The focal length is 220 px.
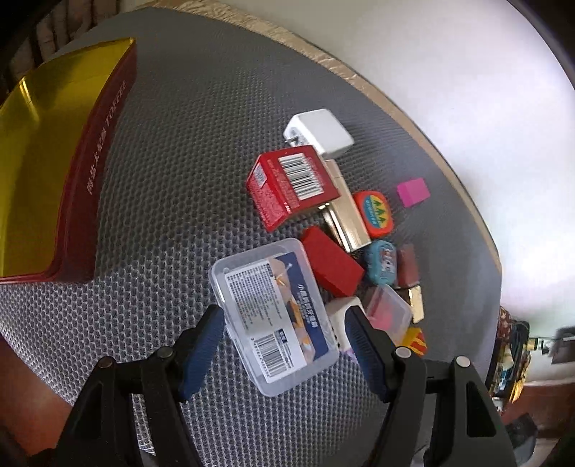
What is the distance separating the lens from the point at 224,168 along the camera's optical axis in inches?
8.34

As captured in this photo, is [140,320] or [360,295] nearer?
[140,320]

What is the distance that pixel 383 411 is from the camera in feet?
0.733

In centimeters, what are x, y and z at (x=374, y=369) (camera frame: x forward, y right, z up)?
(6.7, 3.3, -4.5)

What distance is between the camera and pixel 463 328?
1.069 feet

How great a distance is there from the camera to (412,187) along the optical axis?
312 millimetres

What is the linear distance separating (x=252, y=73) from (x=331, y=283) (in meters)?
0.311

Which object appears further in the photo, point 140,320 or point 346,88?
point 346,88

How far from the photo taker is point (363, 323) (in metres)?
0.087

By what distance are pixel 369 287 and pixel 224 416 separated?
213 mm

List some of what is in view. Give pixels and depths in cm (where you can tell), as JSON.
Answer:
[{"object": "clear plastic case", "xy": [275, 316]}, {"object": "white block", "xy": [340, 309], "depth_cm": 20.2}, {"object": "red tin", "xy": [92, 187]}]

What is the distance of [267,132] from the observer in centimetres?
24.0

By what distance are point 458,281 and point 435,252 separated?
0.108 m

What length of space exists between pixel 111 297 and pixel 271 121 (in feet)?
0.853

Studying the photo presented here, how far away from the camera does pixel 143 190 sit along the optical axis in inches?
6.96

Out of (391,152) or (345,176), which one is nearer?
(345,176)

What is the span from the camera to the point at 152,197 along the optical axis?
17.8cm

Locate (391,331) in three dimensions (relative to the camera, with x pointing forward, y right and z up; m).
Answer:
(0.221, 0.122, -0.098)
